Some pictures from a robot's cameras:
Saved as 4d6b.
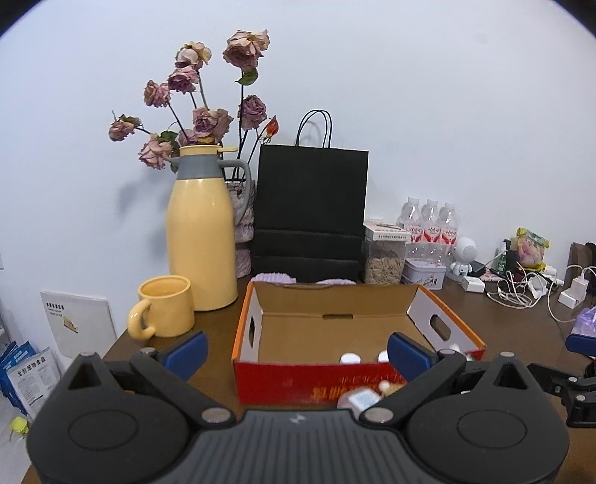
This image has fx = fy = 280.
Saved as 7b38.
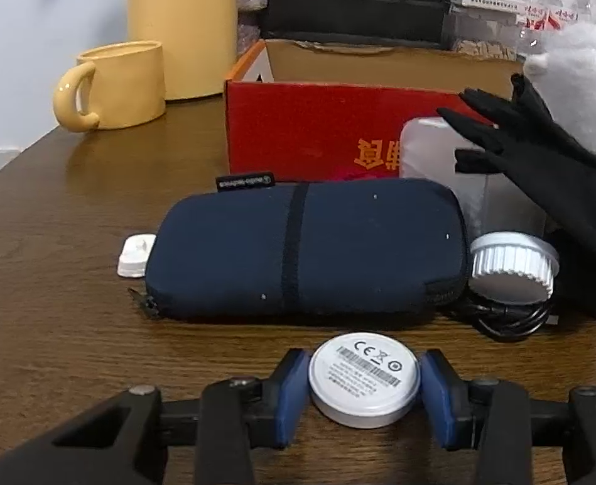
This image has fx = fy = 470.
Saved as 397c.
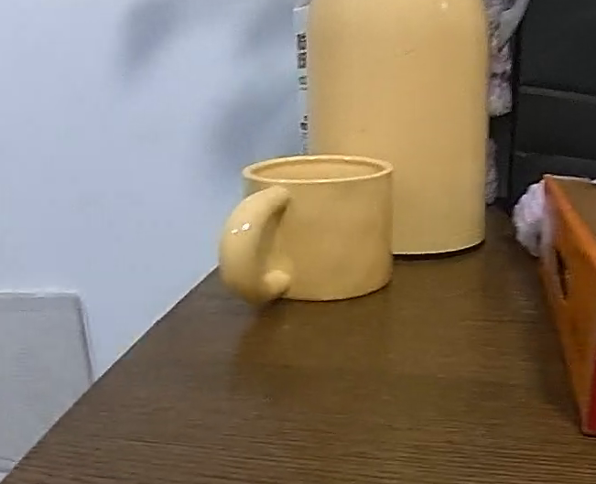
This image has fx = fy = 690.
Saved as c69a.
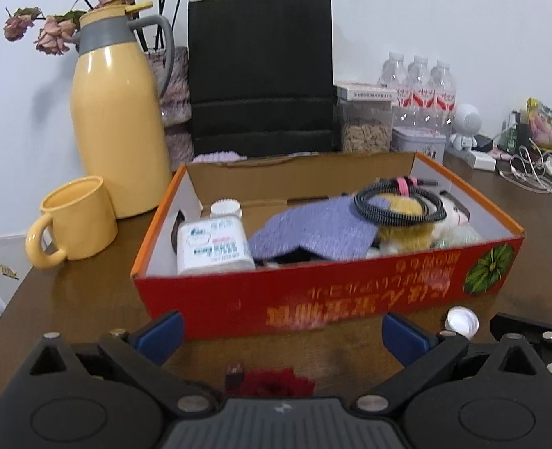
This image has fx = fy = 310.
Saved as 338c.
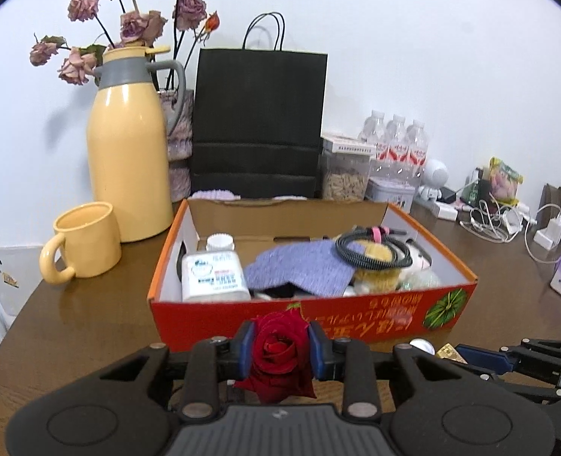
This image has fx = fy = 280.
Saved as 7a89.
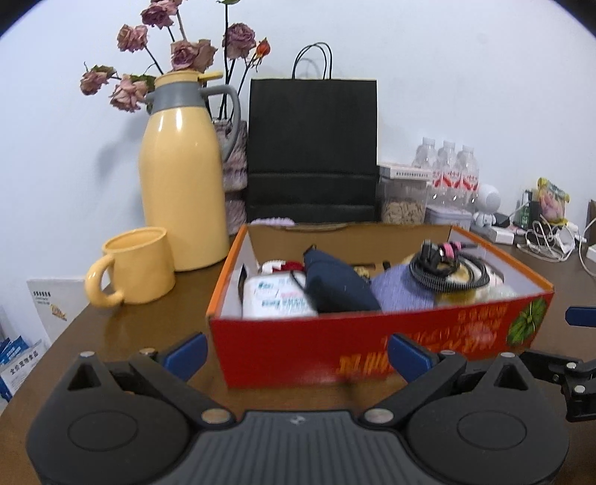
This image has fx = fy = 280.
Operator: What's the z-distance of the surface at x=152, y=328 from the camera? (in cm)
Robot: Roughly 27.1 centimetres.
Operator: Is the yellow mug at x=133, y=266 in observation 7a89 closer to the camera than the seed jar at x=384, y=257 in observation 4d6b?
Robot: Yes.
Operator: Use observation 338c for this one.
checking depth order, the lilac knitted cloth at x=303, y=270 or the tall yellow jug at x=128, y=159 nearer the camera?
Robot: The lilac knitted cloth.
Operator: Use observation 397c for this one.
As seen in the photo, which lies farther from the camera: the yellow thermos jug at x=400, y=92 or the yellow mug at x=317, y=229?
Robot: The yellow thermos jug.
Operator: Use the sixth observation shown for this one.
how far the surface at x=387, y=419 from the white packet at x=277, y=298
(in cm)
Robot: Roughly 18.2 centimetres.
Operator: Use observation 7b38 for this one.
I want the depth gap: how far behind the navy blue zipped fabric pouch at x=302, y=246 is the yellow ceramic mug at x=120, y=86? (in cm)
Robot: Roughly 23.3 centimetres.
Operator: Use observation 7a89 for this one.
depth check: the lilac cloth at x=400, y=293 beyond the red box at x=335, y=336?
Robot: Yes.
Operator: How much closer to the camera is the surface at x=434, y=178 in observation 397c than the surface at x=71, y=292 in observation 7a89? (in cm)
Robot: 23.2 centimetres.
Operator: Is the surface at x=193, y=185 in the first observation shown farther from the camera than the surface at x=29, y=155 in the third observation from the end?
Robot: No.
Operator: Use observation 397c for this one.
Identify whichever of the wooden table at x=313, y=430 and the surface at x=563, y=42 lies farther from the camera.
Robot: The surface at x=563, y=42.
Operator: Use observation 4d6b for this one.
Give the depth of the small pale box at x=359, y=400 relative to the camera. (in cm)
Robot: Roughly 23.8 centimetres.
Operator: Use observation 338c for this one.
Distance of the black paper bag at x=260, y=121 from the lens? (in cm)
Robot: Roughly 52.4 centimetres.
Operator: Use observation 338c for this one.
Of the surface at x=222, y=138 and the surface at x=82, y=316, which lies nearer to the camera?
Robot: The surface at x=82, y=316.
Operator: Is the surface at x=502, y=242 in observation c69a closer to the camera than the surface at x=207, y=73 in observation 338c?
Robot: Yes.
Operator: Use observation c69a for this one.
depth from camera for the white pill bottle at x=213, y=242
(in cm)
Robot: Roughly 25.3 centimetres.
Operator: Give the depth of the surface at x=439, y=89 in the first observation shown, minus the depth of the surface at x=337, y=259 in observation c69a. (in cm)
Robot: 37.7 centimetres.
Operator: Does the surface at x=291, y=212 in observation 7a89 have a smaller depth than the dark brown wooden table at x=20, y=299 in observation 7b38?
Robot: No.
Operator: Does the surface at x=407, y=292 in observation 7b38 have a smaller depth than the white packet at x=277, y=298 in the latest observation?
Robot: Yes.
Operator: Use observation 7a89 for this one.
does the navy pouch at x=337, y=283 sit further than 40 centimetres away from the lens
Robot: No.
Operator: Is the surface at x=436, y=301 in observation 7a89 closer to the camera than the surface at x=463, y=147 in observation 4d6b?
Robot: Yes.
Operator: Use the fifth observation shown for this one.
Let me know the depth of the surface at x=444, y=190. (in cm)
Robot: Roughly 72.9 centimetres.
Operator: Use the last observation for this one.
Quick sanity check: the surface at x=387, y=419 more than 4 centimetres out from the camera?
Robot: Yes.
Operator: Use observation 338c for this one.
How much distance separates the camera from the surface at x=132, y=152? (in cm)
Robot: Roughly 36.1 centimetres.
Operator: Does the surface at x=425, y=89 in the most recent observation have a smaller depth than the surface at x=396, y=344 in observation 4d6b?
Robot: No.
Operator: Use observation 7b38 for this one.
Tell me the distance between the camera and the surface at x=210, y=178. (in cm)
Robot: Roughly 33.5 centimetres.
